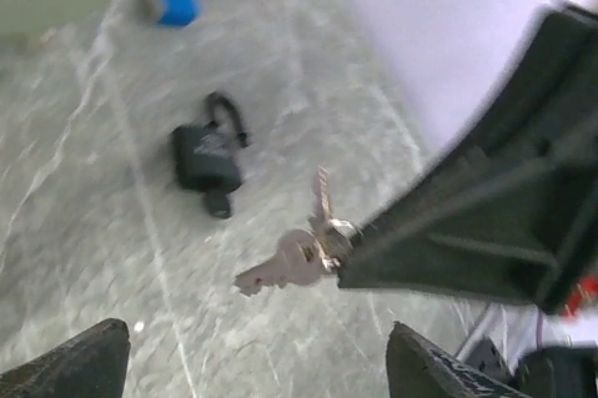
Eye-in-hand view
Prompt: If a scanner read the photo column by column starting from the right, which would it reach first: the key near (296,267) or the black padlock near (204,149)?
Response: The key.

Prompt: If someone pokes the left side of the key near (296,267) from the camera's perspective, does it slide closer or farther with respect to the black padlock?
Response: Farther.

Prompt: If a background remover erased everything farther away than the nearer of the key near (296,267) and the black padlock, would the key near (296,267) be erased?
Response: No.

